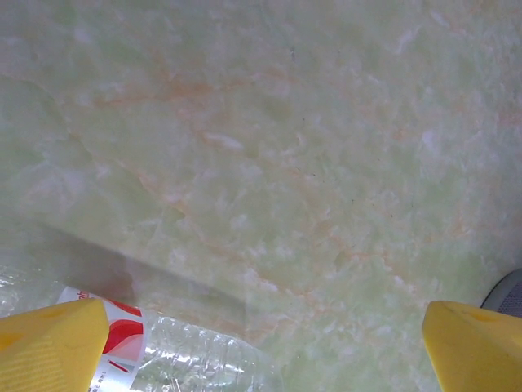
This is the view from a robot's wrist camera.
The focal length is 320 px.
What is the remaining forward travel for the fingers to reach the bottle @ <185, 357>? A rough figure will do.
It's 8 cm.
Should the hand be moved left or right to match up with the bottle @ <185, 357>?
Left, no doubt.
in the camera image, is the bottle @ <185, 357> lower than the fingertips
Yes.
